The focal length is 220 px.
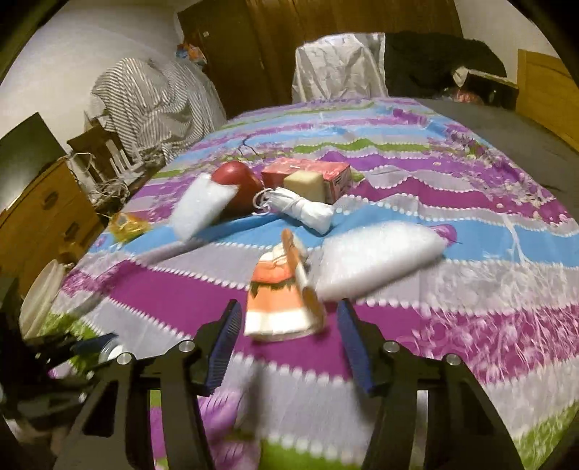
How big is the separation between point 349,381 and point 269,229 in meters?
0.184

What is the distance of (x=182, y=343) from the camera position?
7.5cm

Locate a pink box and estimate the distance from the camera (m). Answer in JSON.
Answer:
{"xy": [336, 175], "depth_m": 0.260}

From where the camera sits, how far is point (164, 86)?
3.711 ft

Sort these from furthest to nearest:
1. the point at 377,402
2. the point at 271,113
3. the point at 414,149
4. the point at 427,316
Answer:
the point at 271,113 → the point at 414,149 → the point at 427,316 → the point at 377,402

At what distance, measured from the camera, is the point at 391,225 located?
7.07 inches

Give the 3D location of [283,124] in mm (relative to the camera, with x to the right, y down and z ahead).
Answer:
(-20, -409, 657)

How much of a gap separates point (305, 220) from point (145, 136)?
1435 millimetres

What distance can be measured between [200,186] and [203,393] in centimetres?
23.8

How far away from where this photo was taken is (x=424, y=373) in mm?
62

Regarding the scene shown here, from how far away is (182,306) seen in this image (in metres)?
0.189

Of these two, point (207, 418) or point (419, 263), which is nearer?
point (207, 418)

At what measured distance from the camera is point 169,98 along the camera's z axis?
1.177m

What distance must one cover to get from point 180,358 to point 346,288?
0.410ft

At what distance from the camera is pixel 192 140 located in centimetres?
137.2

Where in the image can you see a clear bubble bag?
(376,256)

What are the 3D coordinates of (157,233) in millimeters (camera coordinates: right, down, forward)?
(-208, -22, 305)

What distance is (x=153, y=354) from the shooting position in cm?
15.1

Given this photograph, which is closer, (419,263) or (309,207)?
(419,263)
